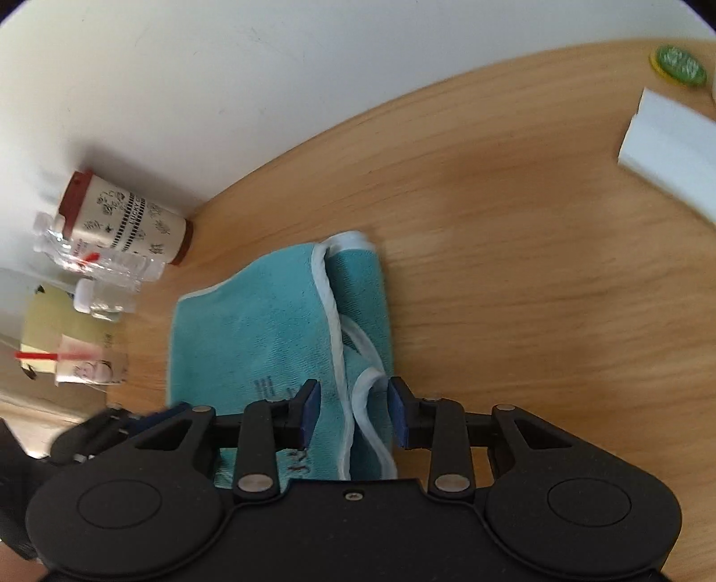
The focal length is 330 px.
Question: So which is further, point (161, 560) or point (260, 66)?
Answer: Point (260, 66).

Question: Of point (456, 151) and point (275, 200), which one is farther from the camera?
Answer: Point (275, 200).

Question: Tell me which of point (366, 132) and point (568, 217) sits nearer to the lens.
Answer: Point (568, 217).

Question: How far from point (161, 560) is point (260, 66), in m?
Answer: Around 0.283 meters.

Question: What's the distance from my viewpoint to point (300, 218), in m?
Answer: Around 0.261 meters.

